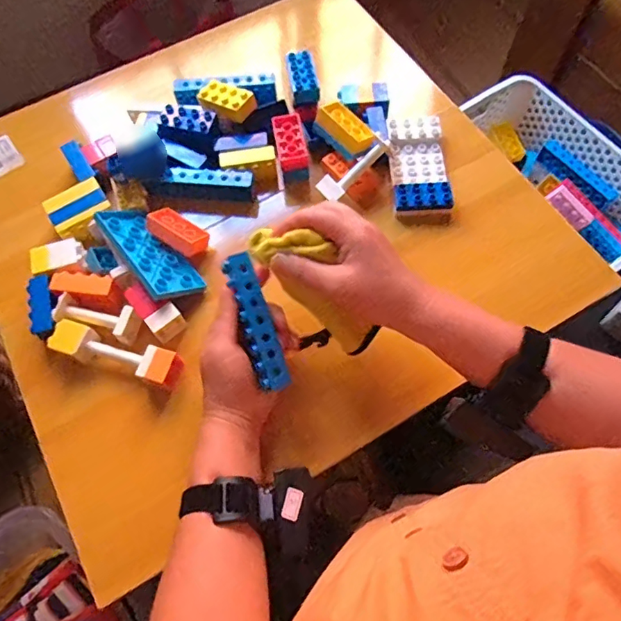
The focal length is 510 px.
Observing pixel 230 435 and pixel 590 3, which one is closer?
pixel 230 435

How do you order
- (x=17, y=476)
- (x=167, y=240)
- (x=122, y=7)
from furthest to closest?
(x=122, y=7)
(x=17, y=476)
(x=167, y=240)

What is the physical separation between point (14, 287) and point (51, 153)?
7.97 inches

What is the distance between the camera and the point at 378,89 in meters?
0.630

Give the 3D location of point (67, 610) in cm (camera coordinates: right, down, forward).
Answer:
(-29.3, 36.3, 61.1)

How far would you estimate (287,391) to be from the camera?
47.7cm

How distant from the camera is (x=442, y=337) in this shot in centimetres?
41.6

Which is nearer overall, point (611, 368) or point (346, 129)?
point (611, 368)

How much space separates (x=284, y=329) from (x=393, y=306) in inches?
4.56

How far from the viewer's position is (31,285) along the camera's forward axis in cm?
53.2

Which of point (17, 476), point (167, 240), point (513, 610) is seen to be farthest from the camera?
point (17, 476)

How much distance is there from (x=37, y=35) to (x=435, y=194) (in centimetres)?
94.1

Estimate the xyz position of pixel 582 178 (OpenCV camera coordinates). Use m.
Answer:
(0.400, -0.194, 0.744)

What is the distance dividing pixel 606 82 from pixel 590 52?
2.33 inches

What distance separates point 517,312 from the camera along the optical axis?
1.941ft

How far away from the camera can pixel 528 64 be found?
996 millimetres

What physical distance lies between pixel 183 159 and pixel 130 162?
58 mm

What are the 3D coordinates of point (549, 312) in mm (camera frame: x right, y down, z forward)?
(272, 3, 578)

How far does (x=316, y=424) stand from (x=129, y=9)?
1.062m

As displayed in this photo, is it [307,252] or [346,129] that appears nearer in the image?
[307,252]

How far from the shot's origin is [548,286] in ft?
1.866

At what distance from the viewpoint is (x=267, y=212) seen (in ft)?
2.061

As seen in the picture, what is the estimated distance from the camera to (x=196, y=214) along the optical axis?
61.8cm
